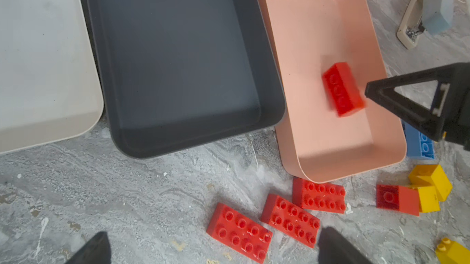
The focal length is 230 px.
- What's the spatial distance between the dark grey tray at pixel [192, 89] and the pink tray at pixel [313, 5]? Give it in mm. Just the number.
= 250
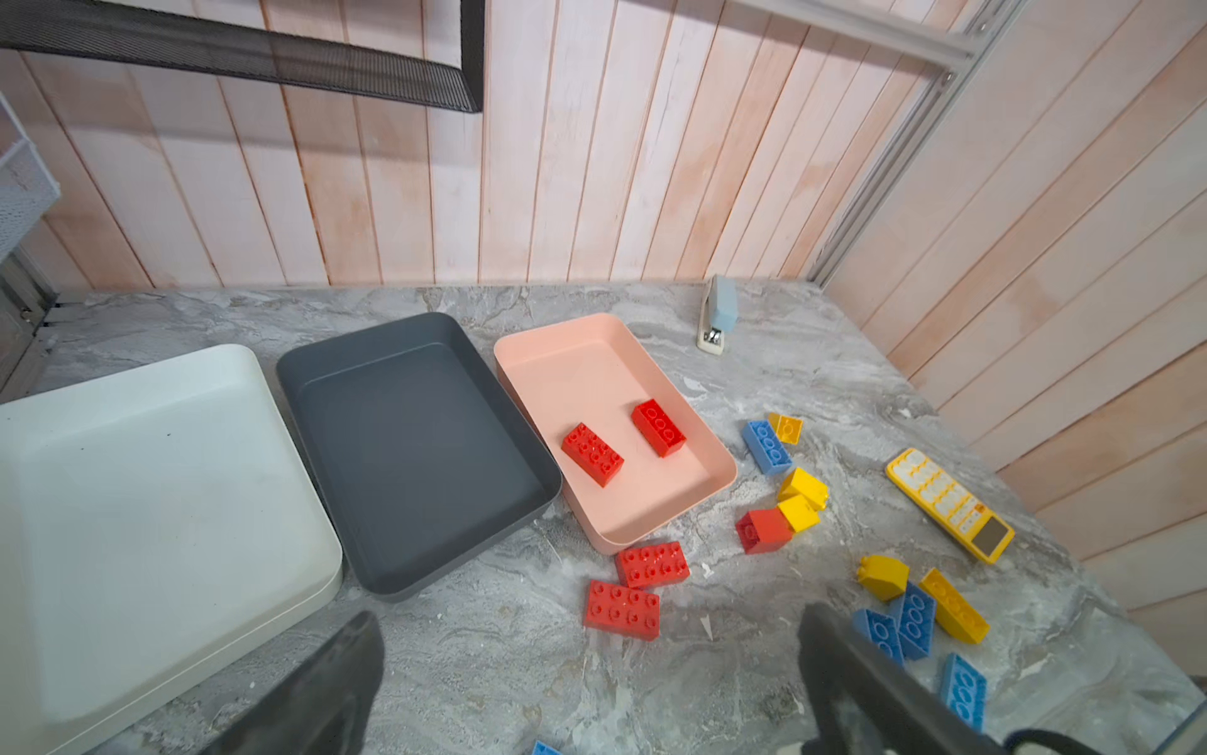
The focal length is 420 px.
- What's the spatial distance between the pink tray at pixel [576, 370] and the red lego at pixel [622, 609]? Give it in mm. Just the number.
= 279
